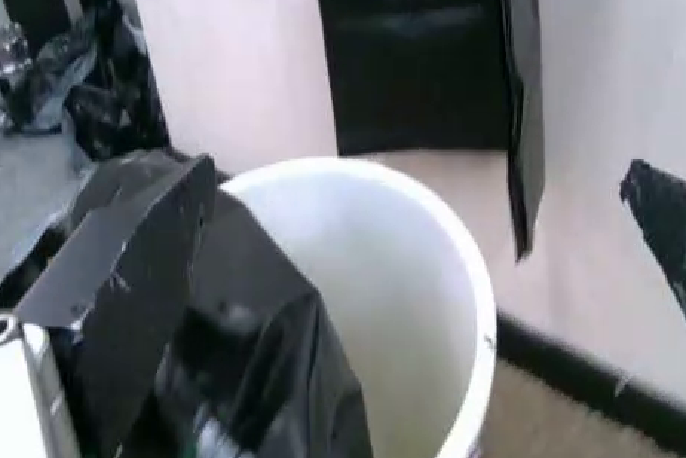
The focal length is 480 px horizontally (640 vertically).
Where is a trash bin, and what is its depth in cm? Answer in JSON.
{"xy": [392, 262], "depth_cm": 40.7}
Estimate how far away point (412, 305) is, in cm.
40.1
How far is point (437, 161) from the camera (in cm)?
55.3
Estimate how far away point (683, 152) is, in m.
0.39
